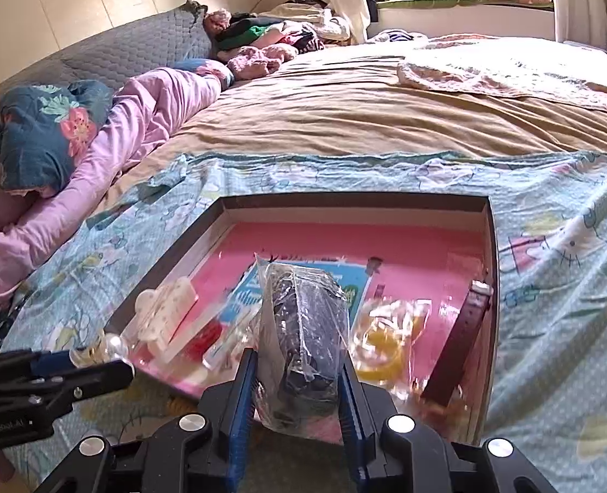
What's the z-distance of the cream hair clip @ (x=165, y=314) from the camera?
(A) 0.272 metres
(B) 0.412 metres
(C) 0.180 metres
A

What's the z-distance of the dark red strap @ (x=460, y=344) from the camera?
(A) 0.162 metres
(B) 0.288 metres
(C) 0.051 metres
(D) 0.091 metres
A

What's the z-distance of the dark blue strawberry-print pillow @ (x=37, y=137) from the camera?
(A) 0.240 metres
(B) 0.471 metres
B

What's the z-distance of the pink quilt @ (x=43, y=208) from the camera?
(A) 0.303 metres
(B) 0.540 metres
B

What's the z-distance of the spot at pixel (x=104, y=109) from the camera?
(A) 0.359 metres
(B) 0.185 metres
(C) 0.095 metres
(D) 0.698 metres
D

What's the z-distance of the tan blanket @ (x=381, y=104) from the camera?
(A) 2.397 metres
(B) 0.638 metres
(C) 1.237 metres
B

